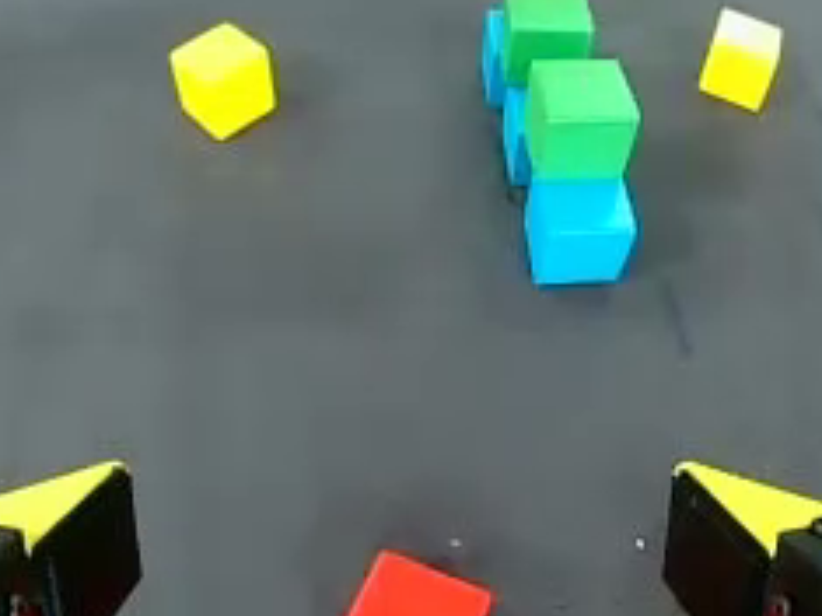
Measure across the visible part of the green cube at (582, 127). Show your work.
True size ≈ 3.9 cm
Opposite edges: (582, 61), (582, 180)
Apparent size = 180 - 61 = 119 px
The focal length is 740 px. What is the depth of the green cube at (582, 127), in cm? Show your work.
Distance = focal length × true size / apparent size = 740 × 3.9 / 119 = 24.3 cm
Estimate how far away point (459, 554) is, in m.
0.196
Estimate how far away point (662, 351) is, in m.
0.239
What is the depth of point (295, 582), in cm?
18.9
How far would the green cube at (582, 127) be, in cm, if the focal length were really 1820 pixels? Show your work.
Distance = focal length × true size / apparent size = 1820 × 3.9 / 119 = 59.6 cm
